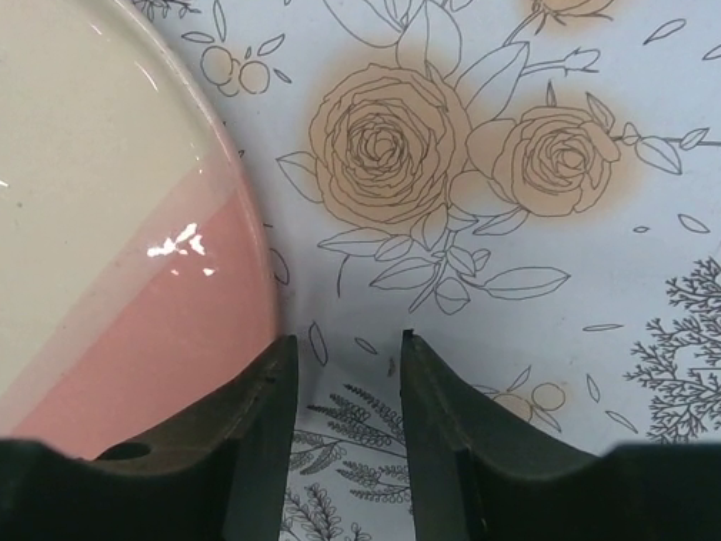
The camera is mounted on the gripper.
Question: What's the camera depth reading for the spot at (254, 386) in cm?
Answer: 10.4 cm.

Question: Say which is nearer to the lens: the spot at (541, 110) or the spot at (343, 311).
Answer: The spot at (541, 110).

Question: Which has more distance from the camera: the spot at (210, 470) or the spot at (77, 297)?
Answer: The spot at (77, 297).

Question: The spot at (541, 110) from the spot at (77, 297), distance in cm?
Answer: 13.6 cm.

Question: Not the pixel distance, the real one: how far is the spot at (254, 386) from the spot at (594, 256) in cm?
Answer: 8.7 cm.

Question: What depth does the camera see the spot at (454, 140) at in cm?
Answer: 13.6 cm.

